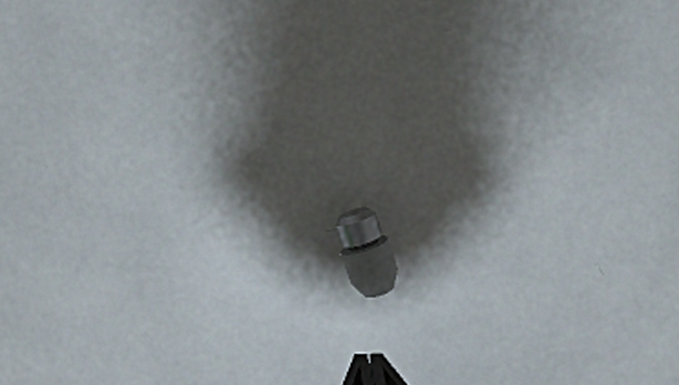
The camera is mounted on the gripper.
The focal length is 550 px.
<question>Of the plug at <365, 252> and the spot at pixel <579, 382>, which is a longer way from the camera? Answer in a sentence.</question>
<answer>Out of the plug at <365, 252> and the spot at pixel <579, 382>, the one further from the camera is the spot at pixel <579, 382>.</answer>
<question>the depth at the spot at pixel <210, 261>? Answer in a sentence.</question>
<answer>The range from the camera to the spot at pixel <210, 261> is 22.7 cm.</answer>
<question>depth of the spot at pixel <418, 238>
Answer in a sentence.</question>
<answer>From the look of it, the spot at pixel <418, 238> is 22.7 cm from the camera.</answer>
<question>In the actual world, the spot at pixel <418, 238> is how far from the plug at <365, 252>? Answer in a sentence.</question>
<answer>Between the spot at pixel <418, 238> and the plug at <365, 252>, the distance is 3.1 cm.</answer>
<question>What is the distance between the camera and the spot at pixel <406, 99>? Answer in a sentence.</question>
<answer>From where the picture was taken, the spot at pixel <406, 99> is about 21.9 cm away.</answer>
